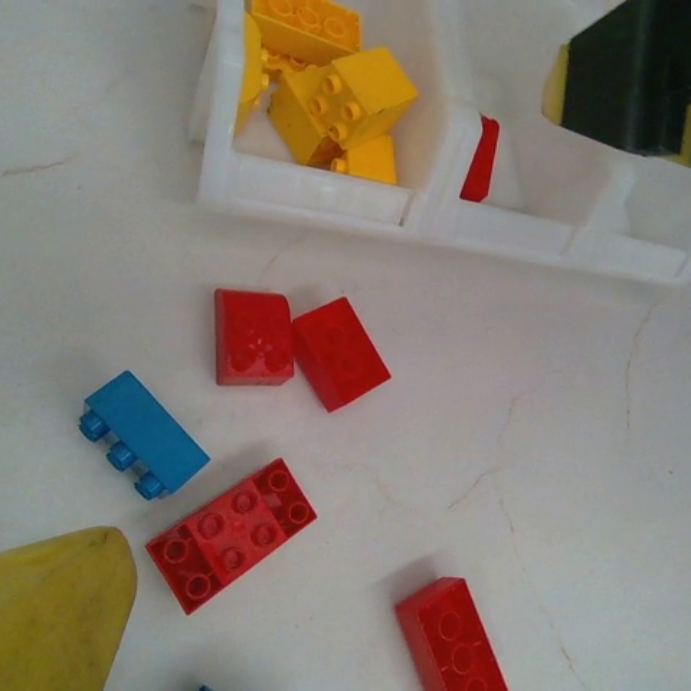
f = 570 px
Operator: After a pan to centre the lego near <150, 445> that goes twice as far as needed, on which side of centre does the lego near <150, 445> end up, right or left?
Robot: right
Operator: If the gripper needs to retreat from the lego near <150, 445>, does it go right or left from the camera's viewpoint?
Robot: right
